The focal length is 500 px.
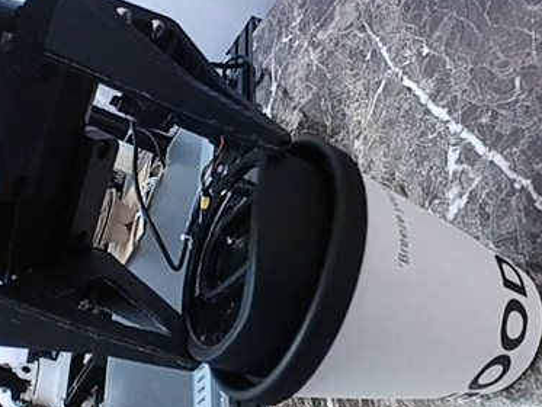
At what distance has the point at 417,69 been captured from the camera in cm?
31.6

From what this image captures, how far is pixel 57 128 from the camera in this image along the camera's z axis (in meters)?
0.166

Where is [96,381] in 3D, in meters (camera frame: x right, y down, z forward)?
(-0.332, 0.329, 0.857)

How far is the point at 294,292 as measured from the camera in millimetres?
120

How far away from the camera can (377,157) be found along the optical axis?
324 millimetres

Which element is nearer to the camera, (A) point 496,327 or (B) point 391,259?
(B) point 391,259

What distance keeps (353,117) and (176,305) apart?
32.2 centimetres

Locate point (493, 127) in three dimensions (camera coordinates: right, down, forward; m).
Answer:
(0.116, -0.040, 0.240)

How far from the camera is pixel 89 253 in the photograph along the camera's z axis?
7.91 inches

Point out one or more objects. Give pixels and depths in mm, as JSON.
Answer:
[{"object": "cup", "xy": [419, 295], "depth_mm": 133}]

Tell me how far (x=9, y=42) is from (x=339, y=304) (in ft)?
0.403

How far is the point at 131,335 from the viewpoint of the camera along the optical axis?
0.157m

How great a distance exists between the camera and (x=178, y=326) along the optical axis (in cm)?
17.2

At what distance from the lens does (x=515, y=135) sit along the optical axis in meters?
0.226

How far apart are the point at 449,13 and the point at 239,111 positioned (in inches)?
9.17

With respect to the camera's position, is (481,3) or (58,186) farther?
(481,3)

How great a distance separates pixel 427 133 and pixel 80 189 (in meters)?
0.201

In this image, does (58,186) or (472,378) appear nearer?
(472,378)
